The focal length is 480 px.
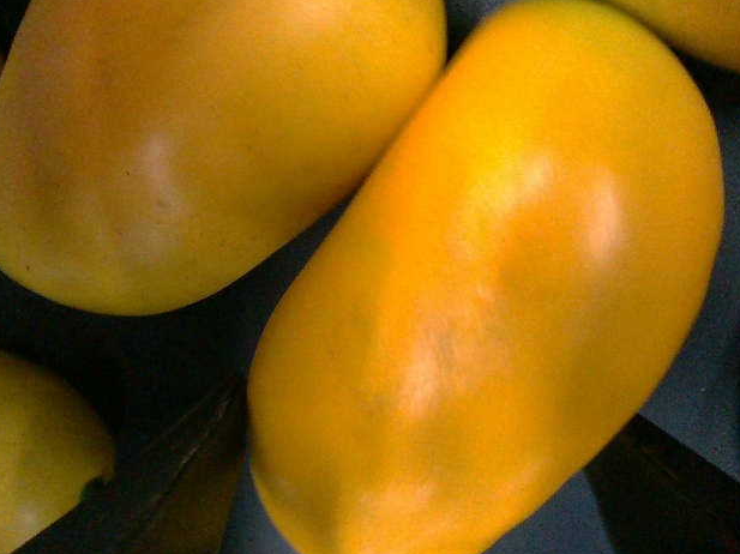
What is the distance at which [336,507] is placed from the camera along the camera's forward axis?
73 mm

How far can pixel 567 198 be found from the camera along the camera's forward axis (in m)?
0.061

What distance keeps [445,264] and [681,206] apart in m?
0.032

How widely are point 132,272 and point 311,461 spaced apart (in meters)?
0.045

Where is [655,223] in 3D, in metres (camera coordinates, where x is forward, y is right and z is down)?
(0.062, 0.037, -0.007)

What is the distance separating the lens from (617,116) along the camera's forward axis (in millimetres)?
61

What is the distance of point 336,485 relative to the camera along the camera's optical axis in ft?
0.237

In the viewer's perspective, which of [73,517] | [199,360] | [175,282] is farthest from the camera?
[199,360]

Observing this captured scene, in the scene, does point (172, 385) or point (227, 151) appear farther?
point (172, 385)

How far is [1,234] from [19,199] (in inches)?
0.44

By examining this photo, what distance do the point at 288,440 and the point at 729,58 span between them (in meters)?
0.087

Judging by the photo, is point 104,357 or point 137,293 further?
point 104,357

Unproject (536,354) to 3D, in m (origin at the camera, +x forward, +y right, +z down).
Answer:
(0.063, 0.022, 0.010)

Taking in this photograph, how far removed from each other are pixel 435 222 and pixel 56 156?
0.202ft

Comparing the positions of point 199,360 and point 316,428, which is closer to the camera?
point 316,428

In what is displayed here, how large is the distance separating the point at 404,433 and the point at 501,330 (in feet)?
0.064

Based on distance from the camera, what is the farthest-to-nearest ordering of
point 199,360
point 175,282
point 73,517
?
point 199,360
point 175,282
point 73,517

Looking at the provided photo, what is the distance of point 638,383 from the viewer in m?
0.068

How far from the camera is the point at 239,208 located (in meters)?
0.077

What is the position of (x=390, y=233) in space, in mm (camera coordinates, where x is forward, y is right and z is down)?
(67, 3, -6)

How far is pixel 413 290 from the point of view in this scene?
0.064 meters

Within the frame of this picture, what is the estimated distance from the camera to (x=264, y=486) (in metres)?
0.083

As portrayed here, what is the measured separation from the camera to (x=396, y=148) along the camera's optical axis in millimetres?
73
